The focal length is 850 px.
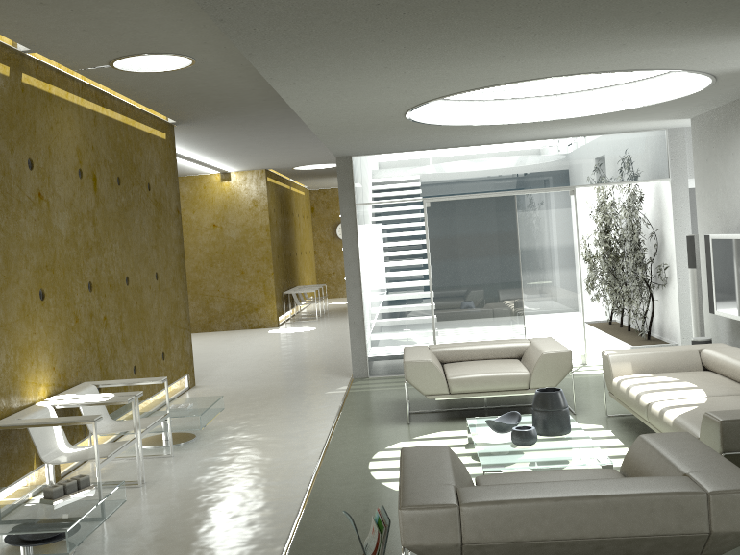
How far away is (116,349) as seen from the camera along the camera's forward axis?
7978mm

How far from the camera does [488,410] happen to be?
8010 mm

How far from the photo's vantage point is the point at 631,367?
707 centimetres

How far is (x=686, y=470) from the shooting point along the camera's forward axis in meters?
3.75

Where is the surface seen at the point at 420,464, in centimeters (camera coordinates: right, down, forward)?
(24, 90, 412)

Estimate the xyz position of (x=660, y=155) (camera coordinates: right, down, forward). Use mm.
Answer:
(3401, -1437, 10129)

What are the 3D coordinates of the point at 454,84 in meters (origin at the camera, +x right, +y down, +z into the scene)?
(0.58, -1.34, 5.90)

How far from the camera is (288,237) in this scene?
2026 cm

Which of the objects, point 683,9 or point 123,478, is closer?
point 683,9

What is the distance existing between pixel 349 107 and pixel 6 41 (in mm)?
2573

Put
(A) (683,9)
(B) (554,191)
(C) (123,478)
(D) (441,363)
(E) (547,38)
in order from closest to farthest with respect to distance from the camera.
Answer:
(A) (683,9) → (E) (547,38) → (C) (123,478) → (D) (441,363) → (B) (554,191)

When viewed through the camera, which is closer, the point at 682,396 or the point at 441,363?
the point at 682,396

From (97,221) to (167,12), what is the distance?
105 inches

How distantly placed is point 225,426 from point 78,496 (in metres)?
3.16

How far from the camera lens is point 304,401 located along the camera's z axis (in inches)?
358

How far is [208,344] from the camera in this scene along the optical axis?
50.7 feet

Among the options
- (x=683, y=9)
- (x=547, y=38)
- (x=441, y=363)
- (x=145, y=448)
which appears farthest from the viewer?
(x=441, y=363)

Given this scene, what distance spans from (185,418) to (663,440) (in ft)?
15.4

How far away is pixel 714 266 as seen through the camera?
828cm

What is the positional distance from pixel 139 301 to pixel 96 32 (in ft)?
11.4

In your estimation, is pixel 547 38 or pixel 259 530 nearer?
pixel 547 38

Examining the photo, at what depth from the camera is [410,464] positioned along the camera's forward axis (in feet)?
13.6

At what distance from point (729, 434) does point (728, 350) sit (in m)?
2.39
